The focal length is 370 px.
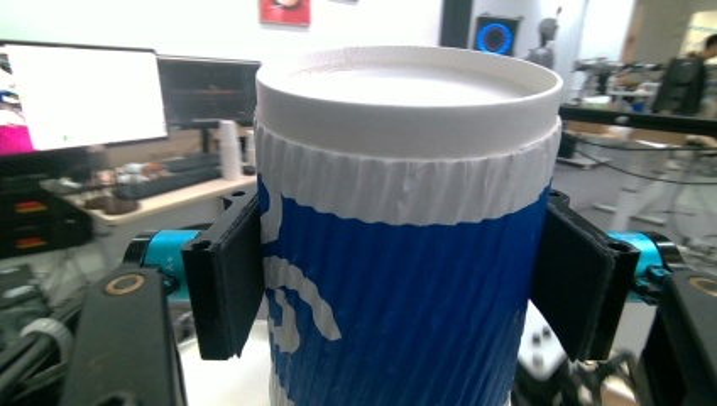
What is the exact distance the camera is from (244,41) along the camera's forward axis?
8.210 feet

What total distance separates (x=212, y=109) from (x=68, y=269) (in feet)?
3.93

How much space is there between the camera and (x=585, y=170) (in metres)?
4.48

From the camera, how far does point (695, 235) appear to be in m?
2.62

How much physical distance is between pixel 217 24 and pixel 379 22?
4.492ft

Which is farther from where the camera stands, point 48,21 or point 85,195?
point 48,21

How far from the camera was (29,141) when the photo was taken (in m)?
1.18

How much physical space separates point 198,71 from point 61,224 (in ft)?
4.48

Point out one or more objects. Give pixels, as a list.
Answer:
- blue cup (406, 279)

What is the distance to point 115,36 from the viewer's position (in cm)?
202.1

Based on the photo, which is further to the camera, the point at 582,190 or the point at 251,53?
the point at 582,190

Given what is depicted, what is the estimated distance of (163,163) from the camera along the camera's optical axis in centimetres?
162.4

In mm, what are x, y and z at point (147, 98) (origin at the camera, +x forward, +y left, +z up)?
(1452, 834, 409)

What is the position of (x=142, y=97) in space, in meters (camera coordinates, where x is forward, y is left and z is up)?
(1.434, 0.844, 0.410)

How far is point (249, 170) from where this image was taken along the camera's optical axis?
1613mm

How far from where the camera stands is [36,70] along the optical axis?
3.793 feet

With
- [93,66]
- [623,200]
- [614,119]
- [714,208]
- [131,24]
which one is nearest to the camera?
[614,119]

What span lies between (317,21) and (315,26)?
0.04 meters
